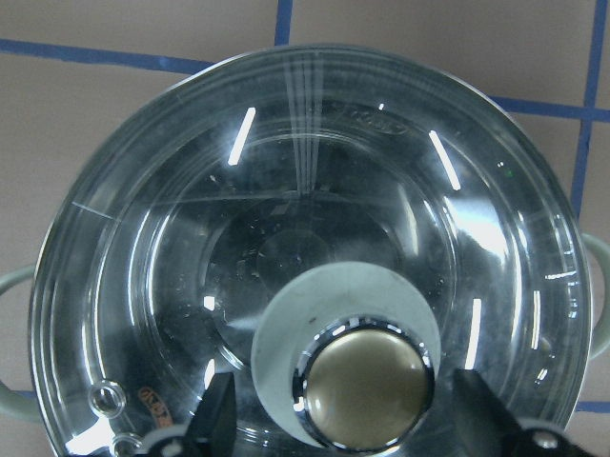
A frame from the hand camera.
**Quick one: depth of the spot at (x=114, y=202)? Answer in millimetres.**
Looks like 185 millimetres.

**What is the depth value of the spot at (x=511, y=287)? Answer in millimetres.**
I'd estimate 220 millimetres.

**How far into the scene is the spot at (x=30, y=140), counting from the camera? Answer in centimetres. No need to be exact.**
Estimated at 30 centimetres.

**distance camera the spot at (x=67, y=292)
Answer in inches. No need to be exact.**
Approximately 7 inches.

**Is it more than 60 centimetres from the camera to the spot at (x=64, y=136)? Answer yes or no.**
No.

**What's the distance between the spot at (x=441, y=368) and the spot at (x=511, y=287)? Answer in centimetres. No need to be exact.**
Approximately 6 centimetres.

